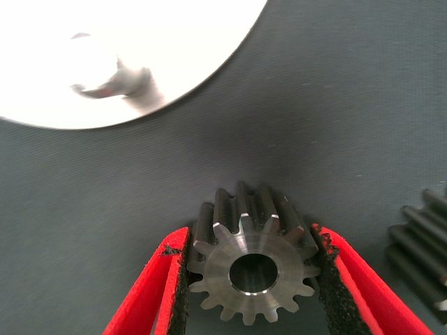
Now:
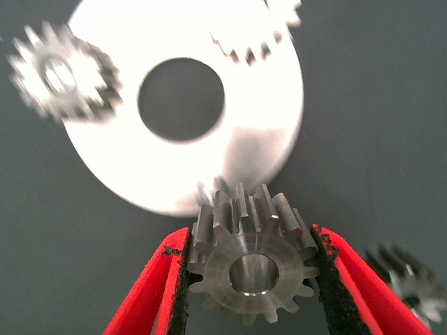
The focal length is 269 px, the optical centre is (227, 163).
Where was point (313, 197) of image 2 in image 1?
[307, 100]
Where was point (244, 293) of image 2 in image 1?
moved
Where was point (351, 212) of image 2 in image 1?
[378, 127]
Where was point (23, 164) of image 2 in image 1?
out of view
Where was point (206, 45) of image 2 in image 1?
out of view
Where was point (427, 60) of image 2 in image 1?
out of view
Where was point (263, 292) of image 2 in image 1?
moved
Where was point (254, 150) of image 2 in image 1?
out of view
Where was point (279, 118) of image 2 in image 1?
out of view
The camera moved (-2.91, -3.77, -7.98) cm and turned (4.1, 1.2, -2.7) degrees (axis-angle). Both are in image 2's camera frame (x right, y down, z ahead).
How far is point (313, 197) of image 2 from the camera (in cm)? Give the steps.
Same point in image 1: (307, 100)
Lens distortion: small
Corrected for the turn = (307, 100) rotated by (-4.1, -1.2, 2.7) degrees = (302, 124)
Shift in y = 124 - 197 = -73 px
Pixels from centre = 124 - 163 = -39 px
Depth = (focal length * move down - pixels from centre * move ahead) / shift = (269 * (-3.77) - (-39) * (-7.98)) / (-73) = (-1014.13 - 311.22) / (-73) = -1325.35 / (-73) = 18.2 cm
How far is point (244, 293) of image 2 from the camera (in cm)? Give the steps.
Same point in image 1: it moved, so can't triangulate
Depth by eye ~ 8.3 cm
